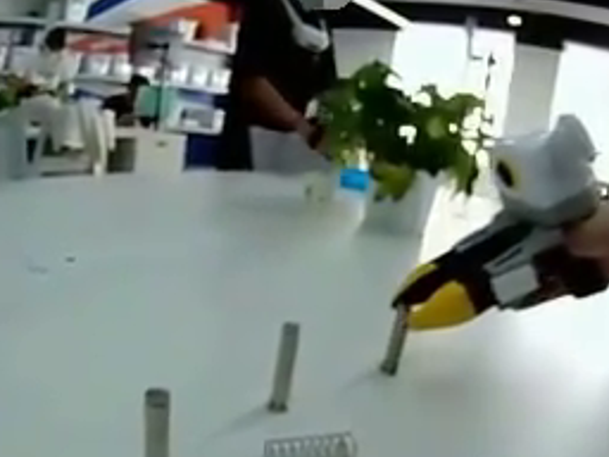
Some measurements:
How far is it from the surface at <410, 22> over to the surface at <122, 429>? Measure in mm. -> 5658 mm.
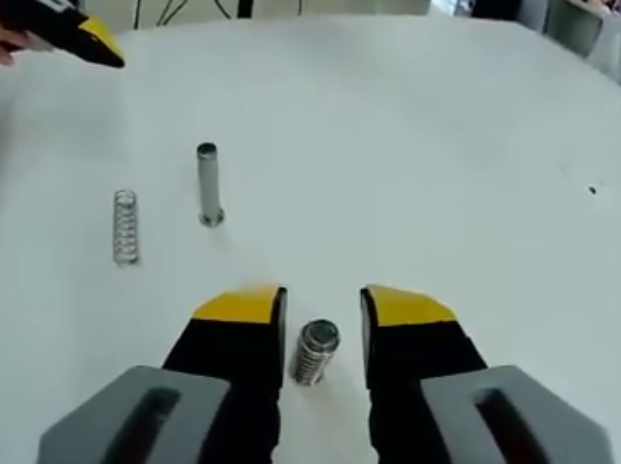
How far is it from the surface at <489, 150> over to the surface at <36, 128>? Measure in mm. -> 486 mm.
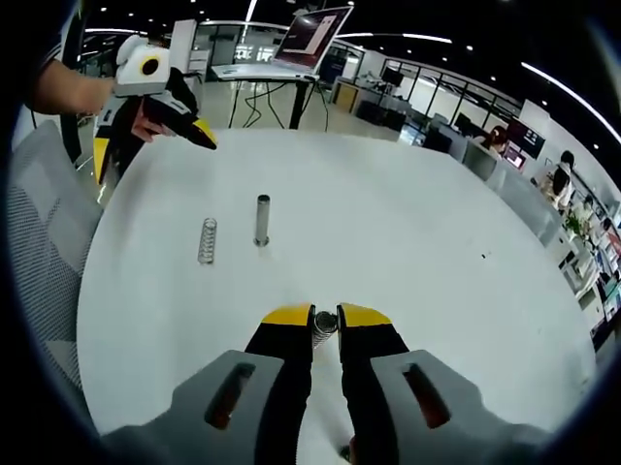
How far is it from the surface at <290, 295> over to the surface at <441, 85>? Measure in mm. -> 6116 mm.
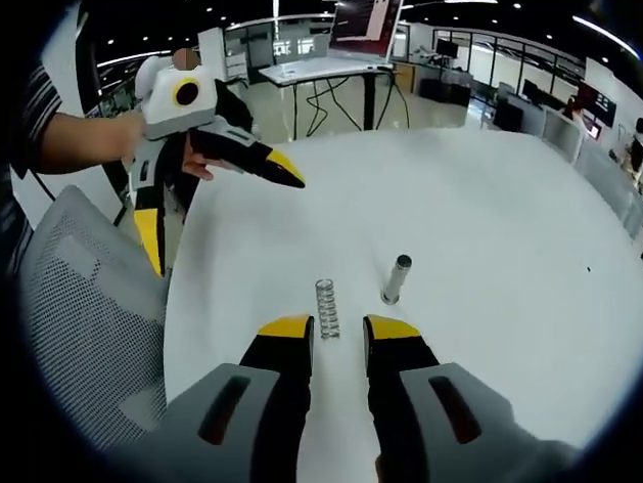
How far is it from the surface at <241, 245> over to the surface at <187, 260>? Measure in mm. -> 75 mm.
